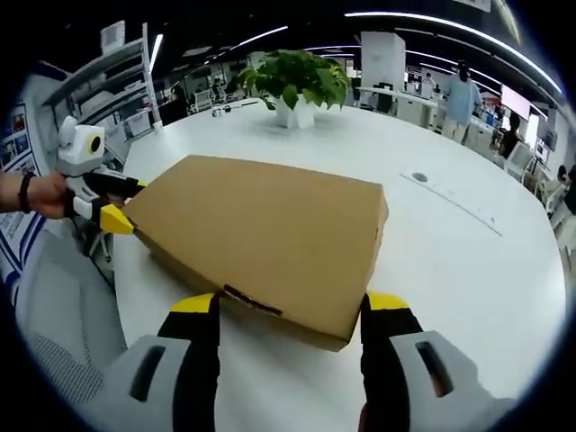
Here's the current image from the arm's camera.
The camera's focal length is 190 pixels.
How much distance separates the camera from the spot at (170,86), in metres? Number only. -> 3.894
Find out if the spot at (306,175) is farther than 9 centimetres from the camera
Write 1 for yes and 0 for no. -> 1
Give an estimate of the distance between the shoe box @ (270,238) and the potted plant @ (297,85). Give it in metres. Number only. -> 0.527
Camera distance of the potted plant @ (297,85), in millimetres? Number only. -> 474
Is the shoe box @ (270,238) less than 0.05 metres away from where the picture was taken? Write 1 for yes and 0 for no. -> 0
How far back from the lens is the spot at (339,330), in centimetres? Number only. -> 8.1
